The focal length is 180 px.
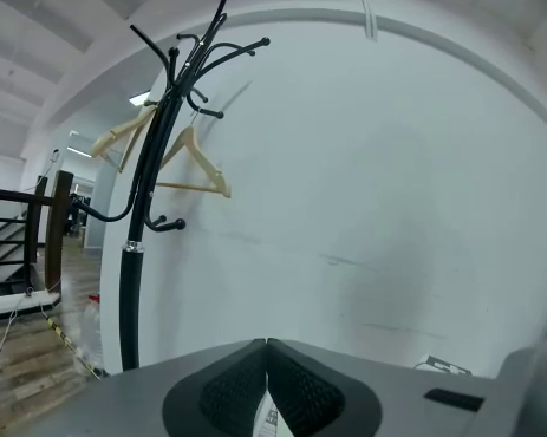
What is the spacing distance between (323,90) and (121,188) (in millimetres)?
918

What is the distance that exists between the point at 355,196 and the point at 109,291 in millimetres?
1079

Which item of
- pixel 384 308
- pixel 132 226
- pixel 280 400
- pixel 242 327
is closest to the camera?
pixel 280 400

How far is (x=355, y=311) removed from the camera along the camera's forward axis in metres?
0.422

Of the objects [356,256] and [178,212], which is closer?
[356,256]

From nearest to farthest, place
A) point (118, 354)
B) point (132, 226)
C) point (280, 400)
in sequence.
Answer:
point (280, 400), point (132, 226), point (118, 354)

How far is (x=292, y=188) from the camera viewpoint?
20.34 inches

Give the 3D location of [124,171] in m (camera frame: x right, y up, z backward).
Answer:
(-0.686, 0.244, -0.690)

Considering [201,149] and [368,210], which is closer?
[368,210]

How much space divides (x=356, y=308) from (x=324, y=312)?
0.290 ft

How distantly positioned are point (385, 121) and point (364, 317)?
59.5cm

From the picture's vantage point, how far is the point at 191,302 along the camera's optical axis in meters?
0.514

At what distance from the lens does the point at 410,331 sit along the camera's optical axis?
37.7 centimetres

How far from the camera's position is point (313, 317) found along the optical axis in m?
0.439

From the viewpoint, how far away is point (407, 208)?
44.7 centimetres

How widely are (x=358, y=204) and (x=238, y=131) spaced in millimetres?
449

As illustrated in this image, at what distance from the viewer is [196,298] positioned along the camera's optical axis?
0.513m

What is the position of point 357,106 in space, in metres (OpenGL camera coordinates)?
(0.271, 0.371, -0.528)

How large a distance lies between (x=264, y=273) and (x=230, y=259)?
0.361ft

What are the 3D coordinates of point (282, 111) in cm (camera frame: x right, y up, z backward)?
(3.4, 35.9, -57.2)

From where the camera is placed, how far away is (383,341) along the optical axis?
386 millimetres

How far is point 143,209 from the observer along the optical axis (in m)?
0.332

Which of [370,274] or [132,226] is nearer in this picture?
[132,226]
